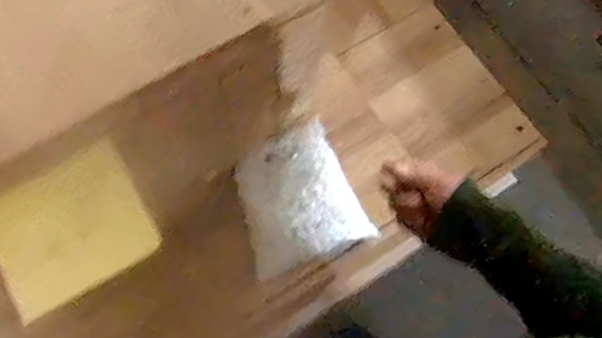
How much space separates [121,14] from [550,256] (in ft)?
1.475

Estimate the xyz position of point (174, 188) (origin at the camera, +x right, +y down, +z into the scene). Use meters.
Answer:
(-0.163, 0.026, 0.676)

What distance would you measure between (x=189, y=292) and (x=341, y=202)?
23.0 centimetres

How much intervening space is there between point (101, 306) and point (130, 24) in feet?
1.171

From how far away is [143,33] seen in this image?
49.2 centimetres

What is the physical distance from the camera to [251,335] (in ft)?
2.204

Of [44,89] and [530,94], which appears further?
[530,94]

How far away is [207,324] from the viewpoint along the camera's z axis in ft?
2.209

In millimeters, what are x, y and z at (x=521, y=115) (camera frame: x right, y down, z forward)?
(453, -110, 1078)

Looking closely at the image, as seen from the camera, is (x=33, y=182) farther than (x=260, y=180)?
No

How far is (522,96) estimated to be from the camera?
3.715 feet

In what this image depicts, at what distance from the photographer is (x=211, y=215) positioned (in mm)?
685

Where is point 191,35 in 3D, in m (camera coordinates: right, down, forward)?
(-0.103, -0.125, 0.492)

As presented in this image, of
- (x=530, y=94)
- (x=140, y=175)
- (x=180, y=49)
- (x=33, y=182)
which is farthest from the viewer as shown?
(x=530, y=94)

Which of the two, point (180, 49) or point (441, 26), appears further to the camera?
point (441, 26)

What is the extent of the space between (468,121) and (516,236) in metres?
0.565

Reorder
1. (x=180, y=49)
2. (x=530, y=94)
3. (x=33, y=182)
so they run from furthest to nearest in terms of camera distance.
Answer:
(x=530, y=94)
(x=180, y=49)
(x=33, y=182)

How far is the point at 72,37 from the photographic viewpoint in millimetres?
481

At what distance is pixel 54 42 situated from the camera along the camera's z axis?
18.67 inches

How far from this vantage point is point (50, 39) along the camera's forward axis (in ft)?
1.555

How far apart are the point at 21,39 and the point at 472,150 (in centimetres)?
77.7

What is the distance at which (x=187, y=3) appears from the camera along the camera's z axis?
49.5 centimetres

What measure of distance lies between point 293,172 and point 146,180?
18.8 cm
